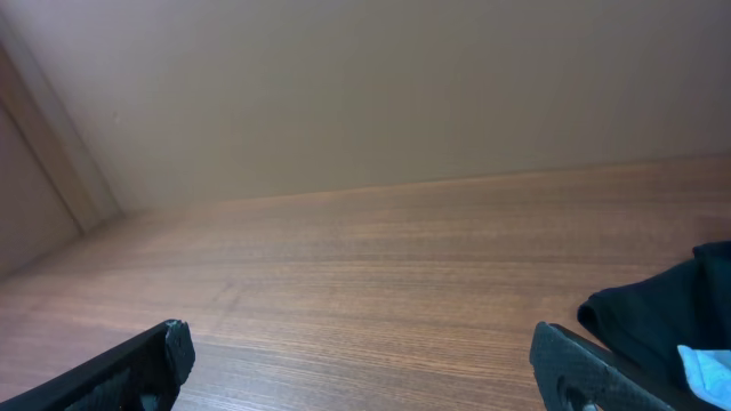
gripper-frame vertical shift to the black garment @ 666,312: Down: 120 mm
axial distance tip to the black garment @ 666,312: 151 mm
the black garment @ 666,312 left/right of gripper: Right
